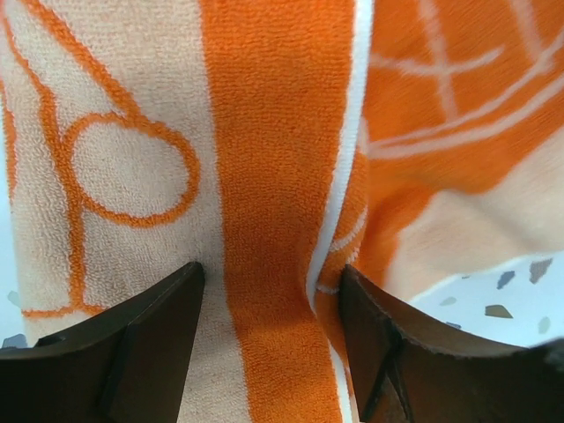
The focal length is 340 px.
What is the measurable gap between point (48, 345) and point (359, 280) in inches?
3.50

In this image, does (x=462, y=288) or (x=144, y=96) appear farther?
(x=462, y=288)

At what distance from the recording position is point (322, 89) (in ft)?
0.37

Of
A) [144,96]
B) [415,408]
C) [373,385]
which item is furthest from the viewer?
[144,96]

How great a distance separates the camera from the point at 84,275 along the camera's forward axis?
5.31 inches

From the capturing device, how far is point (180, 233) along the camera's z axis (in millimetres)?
135

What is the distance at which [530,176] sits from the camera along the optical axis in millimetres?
142

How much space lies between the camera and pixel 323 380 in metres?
0.16

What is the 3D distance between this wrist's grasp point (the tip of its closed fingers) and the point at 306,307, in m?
0.02

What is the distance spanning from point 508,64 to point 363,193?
0.240 ft

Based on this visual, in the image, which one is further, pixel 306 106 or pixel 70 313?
pixel 70 313

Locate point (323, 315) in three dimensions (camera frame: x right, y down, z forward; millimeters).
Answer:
(15, 42, 144)

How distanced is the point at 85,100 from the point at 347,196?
9.4cm

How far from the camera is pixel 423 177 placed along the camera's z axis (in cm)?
13.8

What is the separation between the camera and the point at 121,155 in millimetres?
121

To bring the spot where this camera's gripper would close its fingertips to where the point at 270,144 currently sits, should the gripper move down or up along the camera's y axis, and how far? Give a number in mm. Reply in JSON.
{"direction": "up", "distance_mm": 49}

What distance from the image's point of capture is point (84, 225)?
12.8 cm

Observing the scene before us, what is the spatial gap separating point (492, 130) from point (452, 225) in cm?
4.2

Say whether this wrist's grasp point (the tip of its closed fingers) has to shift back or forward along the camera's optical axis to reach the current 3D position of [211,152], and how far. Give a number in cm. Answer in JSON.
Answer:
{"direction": "back", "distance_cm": 2.6}

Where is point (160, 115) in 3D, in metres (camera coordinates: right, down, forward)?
(-0.043, -0.033, 0.115)

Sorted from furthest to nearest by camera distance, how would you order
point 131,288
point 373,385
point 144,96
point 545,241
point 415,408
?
1. point 545,241
2. point 131,288
3. point 144,96
4. point 373,385
5. point 415,408

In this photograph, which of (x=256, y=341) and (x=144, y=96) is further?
(x=256, y=341)

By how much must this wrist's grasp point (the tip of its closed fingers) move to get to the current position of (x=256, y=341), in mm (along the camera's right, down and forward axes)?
(-6, 33, 7)

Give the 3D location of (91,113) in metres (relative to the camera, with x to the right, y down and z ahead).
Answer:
(-0.066, -0.034, 0.114)

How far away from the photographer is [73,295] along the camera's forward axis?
13.8cm

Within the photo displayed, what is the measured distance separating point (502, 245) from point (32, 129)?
0.20 meters

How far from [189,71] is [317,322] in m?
0.11
